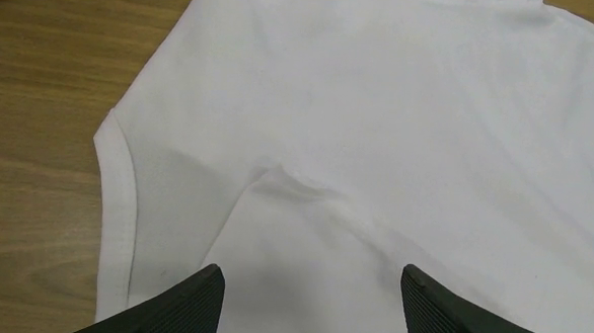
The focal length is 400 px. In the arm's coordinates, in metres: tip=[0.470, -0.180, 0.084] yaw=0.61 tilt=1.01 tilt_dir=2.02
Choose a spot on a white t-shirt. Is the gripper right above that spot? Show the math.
White t-shirt: pixel (473, 115)
Spot straight below the gripper: (287, 273)
Error right in the picture ≈ 0.113 m
Error up in the picture ≈ 0.093 m
Picture right, in the arm's axes = (cos(yaw), sin(yaw)) = (cos(0.61), sin(0.61)) = (0.820, 0.573)
Picture up, in the arm's axes = (-sin(yaw), cos(yaw)) = (-0.573, 0.820)
Move = error right × picture right + error up × picture up = 0.113 × (0.820, 0.573) + 0.093 × (-0.573, 0.820) = (0.039, 0.141) m
New position = tip + move = (0.470, -0.180) + (0.039, 0.141) = (0.509, -0.039) m
Length of the move = √(0.039² + 0.141²) = 0.146 m
Lined up (within 0.02 m)? 0.146 ≥ 0.02, so no
